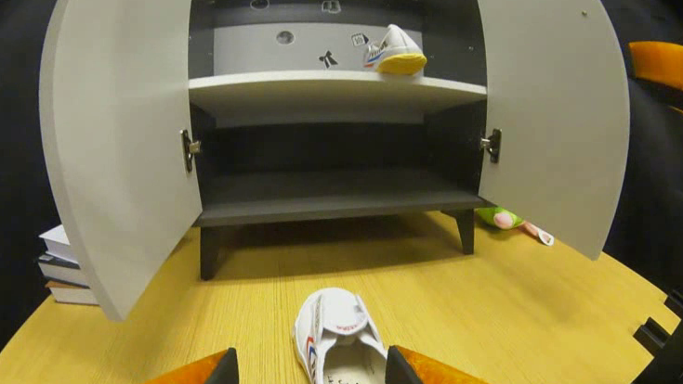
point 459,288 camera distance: 0.397m
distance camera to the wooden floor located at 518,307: 0.340m
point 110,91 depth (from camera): 0.164m
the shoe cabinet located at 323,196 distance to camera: 0.467m
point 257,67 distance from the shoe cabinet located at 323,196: 0.394m
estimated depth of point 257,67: 0.604m
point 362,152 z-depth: 0.685m
